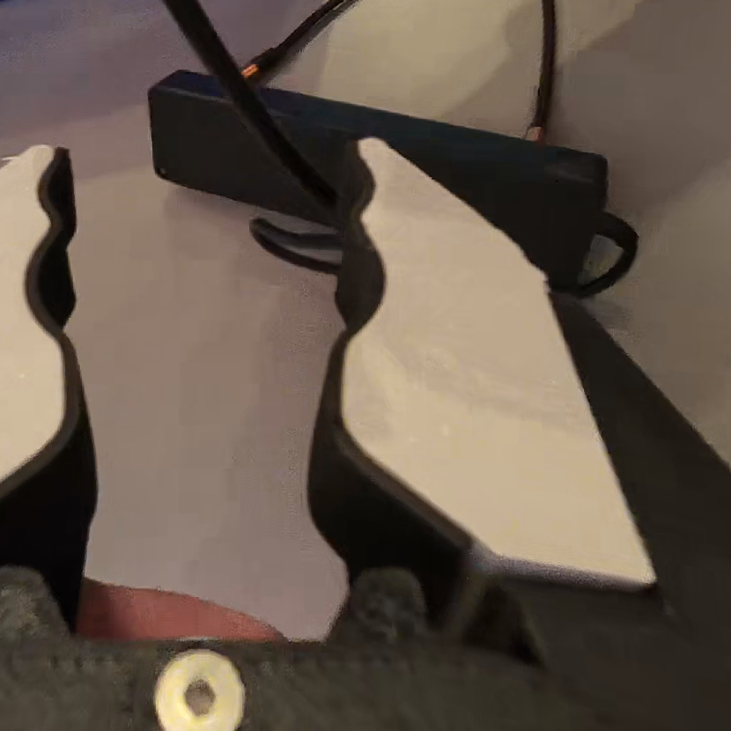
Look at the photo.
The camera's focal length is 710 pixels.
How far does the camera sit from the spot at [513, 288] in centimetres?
Roughly 9.8 centimetres from the viewpoint.
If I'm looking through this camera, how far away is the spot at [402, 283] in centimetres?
The depth is 9.5 centimetres.
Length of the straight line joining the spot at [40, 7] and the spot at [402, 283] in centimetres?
approx 34.8 centimetres
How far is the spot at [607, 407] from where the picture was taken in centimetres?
Depth: 8.5 centimetres.
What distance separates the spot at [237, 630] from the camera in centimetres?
About 24.2 centimetres from the camera.
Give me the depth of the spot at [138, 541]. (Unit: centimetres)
27.7 centimetres, roughly.
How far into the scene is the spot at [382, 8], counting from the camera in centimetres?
Around 31.5 centimetres.
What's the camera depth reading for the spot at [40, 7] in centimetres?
That's 33.0 centimetres.
